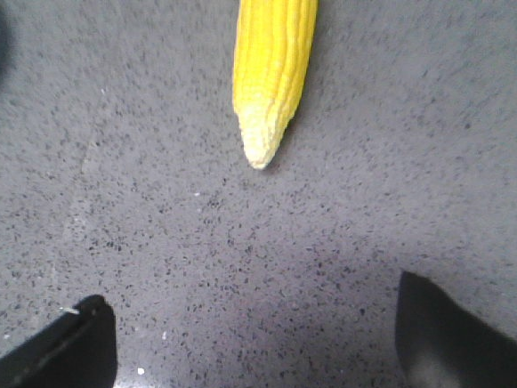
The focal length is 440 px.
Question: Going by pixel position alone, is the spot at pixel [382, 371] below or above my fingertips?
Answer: below

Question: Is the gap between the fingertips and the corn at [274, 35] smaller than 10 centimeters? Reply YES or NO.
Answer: NO

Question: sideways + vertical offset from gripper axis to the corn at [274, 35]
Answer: right by 0.9 centimeters; up by 7.3 centimeters

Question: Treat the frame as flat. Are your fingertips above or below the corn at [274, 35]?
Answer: below

